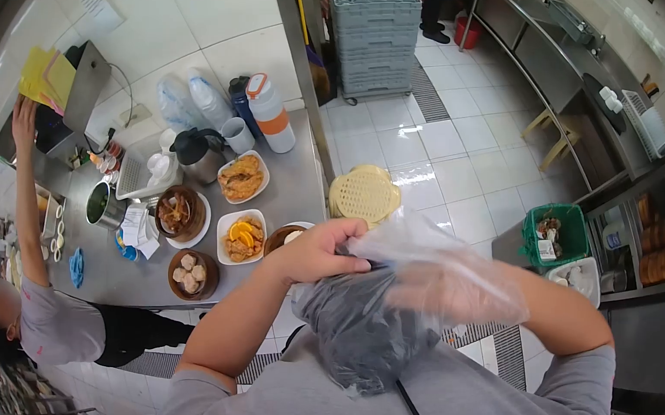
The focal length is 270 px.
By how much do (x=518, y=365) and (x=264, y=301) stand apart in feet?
5.871

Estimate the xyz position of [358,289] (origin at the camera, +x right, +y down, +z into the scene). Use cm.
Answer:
(3.0, 9.5, 29.5)

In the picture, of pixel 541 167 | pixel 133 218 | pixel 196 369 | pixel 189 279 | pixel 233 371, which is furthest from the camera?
pixel 541 167

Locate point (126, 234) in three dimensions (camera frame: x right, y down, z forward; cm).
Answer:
(-70.1, 9.5, 69.8)

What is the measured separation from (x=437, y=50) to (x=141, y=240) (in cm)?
264.6

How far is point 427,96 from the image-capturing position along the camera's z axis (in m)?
1.876

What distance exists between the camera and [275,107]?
0.648 metres

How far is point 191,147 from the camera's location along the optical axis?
2.288 feet

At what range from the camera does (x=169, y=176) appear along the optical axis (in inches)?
28.43

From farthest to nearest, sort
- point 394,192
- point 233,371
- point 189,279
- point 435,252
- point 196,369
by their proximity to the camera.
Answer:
1. point 394,192
2. point 189,279
3. point 233,371
4. point 196,369
5. point 435,252

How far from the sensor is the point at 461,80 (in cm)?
188.2

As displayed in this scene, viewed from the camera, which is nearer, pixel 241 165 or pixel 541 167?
pixel 241 165

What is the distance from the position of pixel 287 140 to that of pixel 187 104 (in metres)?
0.337

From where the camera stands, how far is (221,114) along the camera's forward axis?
0.721m

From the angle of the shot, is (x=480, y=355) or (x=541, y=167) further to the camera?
(x=541, y=167)

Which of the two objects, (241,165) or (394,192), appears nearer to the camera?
(241,165)

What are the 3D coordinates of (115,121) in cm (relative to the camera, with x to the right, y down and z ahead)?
(-78.4, -29.9, 67.5)

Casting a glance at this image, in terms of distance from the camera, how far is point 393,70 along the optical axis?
1.647m

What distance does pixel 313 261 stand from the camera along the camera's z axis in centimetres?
34.1

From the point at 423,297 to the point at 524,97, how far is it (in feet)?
7.236

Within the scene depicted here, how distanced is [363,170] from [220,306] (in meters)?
0.977

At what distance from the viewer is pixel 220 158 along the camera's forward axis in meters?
0.782

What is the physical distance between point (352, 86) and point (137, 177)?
1433 millimetres
